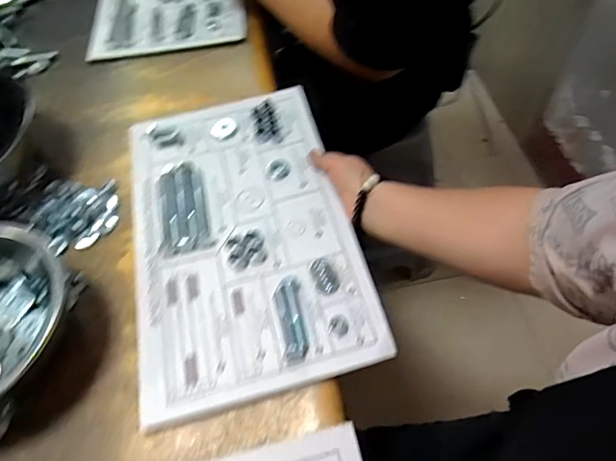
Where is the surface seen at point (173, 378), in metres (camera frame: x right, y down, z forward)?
(-0.119, 0.132, 0.418)

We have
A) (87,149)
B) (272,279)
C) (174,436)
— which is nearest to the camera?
(174,436)

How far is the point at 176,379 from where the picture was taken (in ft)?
1.370

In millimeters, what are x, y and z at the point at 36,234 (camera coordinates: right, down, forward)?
(-250, 4, 442)

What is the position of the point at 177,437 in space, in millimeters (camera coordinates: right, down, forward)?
(-109, 175, 396)

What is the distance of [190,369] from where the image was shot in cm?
42.3

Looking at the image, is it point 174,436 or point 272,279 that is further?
point 272,279

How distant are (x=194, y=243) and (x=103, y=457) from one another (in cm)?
21.0

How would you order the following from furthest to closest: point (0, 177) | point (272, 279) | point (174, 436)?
point (0, 177) → point (272, 279) → point (174, 436)

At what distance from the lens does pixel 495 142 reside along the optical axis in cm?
156.5

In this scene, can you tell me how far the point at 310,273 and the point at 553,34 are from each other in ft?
4.011

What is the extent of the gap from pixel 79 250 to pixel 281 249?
22.2 centimetres

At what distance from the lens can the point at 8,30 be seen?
2.417 ft

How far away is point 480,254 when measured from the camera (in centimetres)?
42.0

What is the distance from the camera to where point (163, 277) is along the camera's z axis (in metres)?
0.479

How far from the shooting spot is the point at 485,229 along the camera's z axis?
41.4 centimetres

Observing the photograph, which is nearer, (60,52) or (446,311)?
(60,52)

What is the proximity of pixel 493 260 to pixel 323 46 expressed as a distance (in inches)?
13.90

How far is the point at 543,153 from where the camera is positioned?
1467 millimetres

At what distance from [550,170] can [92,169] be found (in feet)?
4.611

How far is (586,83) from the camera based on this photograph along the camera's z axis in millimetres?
1187

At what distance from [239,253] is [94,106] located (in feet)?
1.132

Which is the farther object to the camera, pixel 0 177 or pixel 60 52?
pixel 60 52
